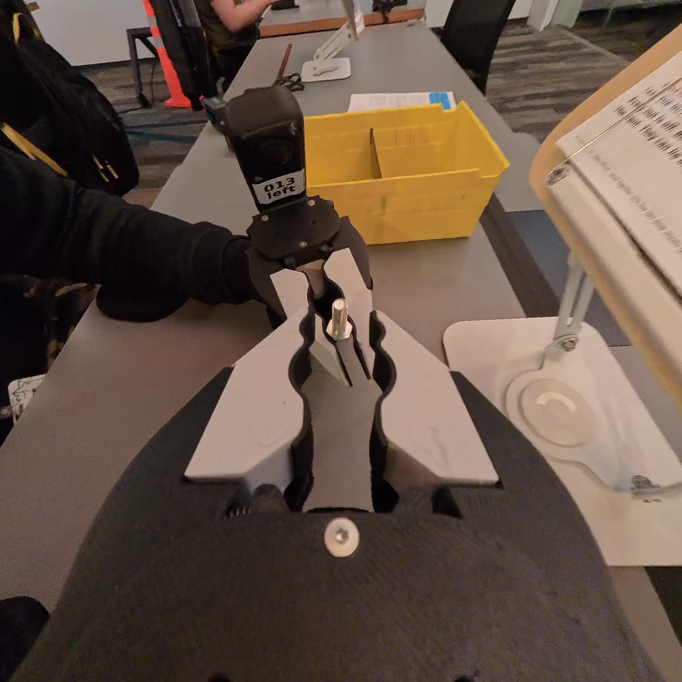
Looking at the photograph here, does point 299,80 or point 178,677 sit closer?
point 178,677

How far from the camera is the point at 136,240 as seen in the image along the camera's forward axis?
0.350 metres

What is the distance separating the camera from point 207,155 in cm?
66.4

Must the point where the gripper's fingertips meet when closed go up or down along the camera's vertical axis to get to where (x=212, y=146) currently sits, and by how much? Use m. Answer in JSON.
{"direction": "up", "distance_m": 0.455}

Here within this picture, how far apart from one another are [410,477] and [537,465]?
29mm

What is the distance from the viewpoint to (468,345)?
32.0 centimetres

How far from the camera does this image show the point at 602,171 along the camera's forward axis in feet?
0.577

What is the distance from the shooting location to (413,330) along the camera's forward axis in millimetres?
341

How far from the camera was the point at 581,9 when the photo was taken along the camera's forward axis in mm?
3353

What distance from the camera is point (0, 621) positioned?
205 mm

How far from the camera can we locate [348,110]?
2.538 ft

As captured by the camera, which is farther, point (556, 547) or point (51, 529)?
point (51, 529)

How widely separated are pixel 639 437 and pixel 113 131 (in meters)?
1.761

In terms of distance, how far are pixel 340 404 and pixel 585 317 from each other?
303 mm

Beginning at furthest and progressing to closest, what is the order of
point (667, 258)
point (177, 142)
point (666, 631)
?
1. point (177, 142)
2. point (666, 631)
3. point (667, 258)

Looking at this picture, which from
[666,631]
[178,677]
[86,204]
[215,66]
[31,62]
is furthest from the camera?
[215,66]

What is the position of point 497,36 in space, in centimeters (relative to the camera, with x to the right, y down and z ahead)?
(56.5, -110.1, 103.3)

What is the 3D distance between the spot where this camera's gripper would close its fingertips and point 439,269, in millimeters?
289

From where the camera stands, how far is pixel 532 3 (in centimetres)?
346.2

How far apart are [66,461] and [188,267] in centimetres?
23.1

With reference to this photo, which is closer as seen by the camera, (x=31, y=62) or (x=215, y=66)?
(x=31, y=62)

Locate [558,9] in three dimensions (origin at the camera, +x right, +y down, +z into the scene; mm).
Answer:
(2551, -3883, 3355)

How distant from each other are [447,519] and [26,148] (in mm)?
1555

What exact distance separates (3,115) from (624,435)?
1730mm

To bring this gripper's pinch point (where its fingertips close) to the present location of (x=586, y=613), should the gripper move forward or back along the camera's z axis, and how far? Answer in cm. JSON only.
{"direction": "back", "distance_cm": 10.8}

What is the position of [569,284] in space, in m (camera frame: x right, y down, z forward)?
(0.184, -0.046, 0.230)

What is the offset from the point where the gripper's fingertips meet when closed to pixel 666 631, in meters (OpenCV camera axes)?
(0.216, 0.208, 0.038)
